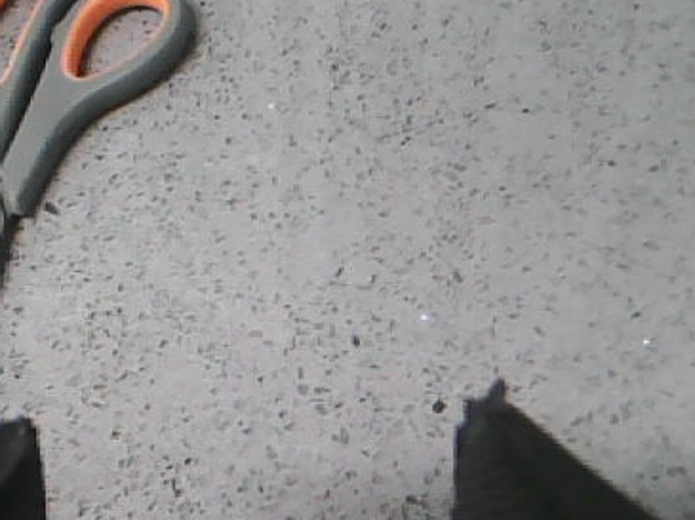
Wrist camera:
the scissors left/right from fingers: Left by 2.8 in
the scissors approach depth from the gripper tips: 7.3 in
